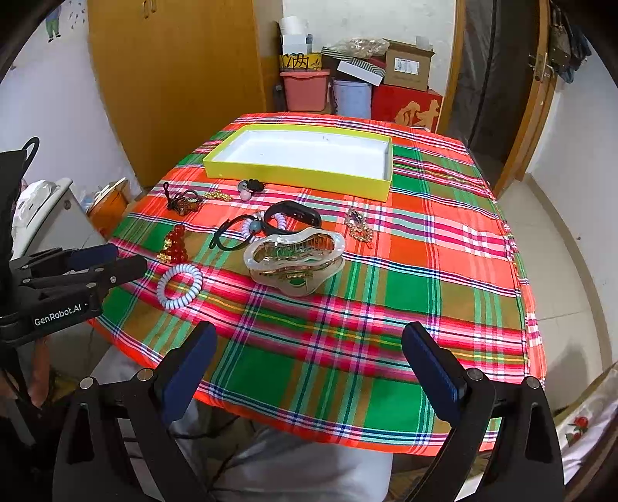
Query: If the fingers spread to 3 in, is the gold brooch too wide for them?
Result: No
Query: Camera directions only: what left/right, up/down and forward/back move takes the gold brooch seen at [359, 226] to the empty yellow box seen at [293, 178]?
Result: Left 3.1 in, then up 2.7 in, then forward 1.5 in
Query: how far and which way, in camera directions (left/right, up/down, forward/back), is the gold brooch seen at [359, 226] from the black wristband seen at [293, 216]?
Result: Right 3.0 in, then down 0.5 in, then back 0.2 in
